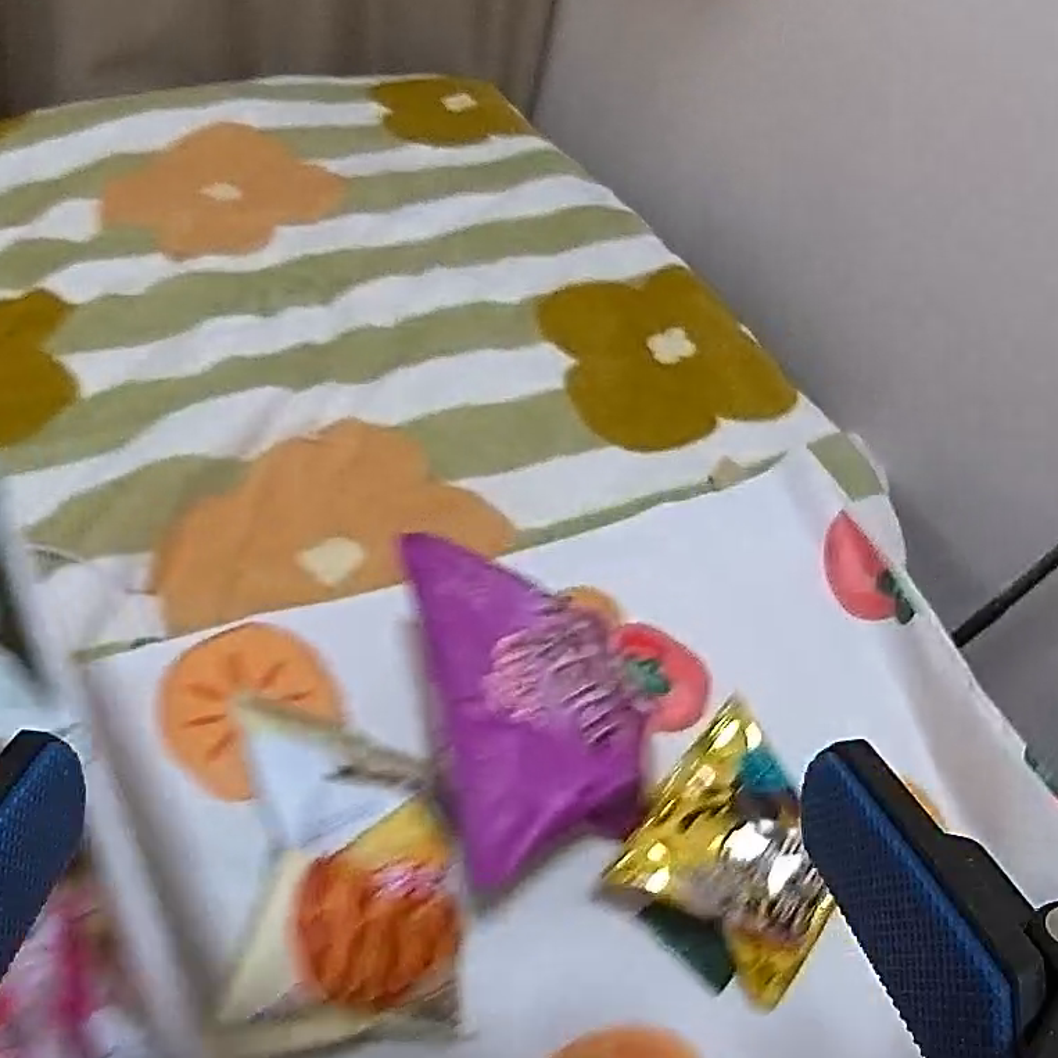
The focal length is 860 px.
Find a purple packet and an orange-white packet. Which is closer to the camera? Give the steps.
Purple packet: at (531, 721), depth ≈ 30.2 cm
Orange-white packet: at (351, 902), depth ≈ 25.2 cm
Compare the depths: 25.2 < 30.2
Closer: orange-white packet
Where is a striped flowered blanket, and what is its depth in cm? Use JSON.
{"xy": [171, 305], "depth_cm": 81.0}
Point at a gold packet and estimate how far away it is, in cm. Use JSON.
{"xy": [739, 860], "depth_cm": 29.6}
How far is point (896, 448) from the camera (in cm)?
94.2
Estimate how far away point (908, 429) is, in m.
0.917
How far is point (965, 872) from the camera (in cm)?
7.4
